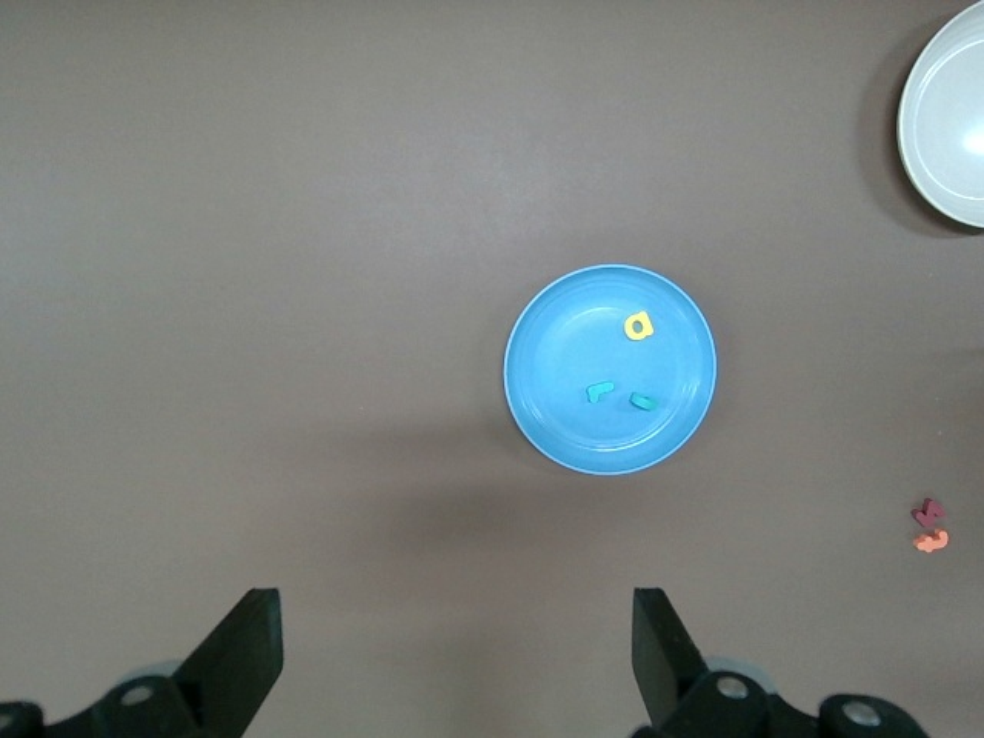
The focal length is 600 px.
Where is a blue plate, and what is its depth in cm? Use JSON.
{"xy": [569, 346], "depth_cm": 56.4}
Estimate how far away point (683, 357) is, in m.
0.563
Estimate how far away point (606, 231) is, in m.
0.558
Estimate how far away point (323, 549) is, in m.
0.604
